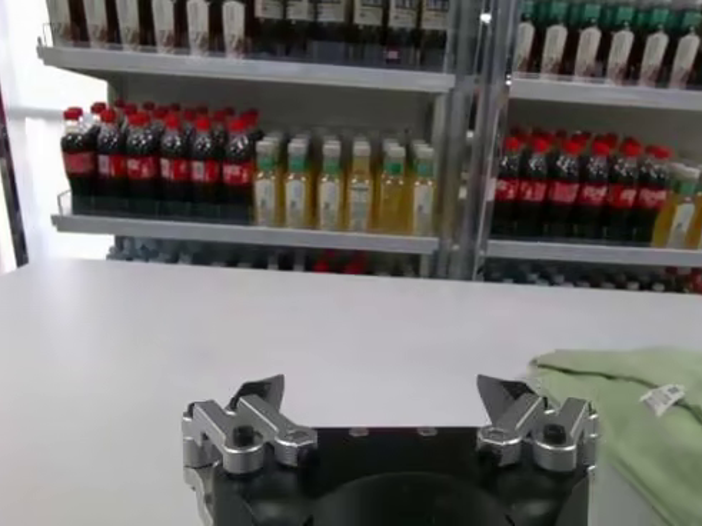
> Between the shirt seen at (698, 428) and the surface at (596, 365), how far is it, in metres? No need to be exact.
0.10 m.
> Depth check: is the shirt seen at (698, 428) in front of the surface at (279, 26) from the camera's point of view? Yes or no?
Yes.
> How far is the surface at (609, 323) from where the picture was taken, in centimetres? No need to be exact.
54 cm.
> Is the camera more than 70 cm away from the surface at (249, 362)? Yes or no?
No.
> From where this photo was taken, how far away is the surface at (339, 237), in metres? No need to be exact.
1.09 m.
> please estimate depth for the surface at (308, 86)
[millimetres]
1315 mm.
